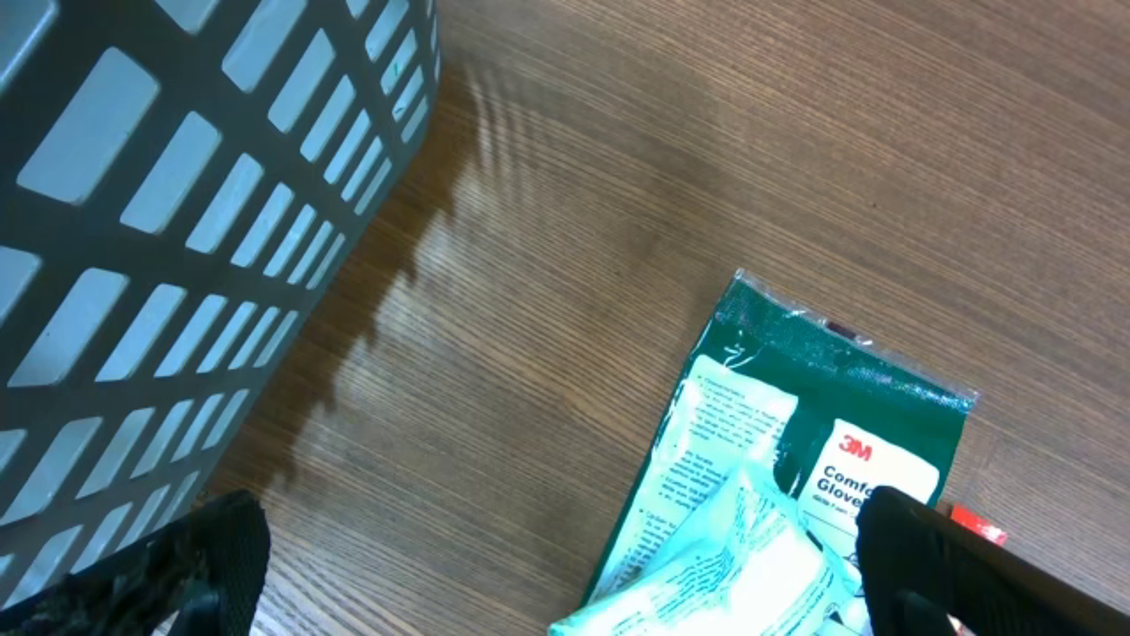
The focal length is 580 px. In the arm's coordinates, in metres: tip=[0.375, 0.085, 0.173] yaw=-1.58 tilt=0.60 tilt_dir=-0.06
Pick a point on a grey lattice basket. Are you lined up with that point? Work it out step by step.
Grey lattice basket: pixel (214, 121)
Going straight down, the gripper lands at: (550, 442)
Error right in the picture ~ -0.074 m
Error up in the picture ~ 0.077 m
Picture right, in the arm's axes = (cos(yaw), sin(yaw)) = (cos(-1.58), sin(-1.58)) = (-0.009, -1.000)
Picture up, in the arm's axes = (-sin(yaw), cos(yaw)) = (1.000, -0.009)
Move = error right * picture right + error up * picture up = -0.074 * (-0.009, -1.000) + 0.077 * (1.000, -0.009) = (0.078, 0.073) m
Goal = tip + move = (0.375, 0.085) + (0.078, 0.073) = (0.453, 0.158) m
Length of the move = sqrt(0.078**2 + 0.073**2) = 0.107 m
Lined up (within 0.02 m)? 0.107 >= 0.02, so no
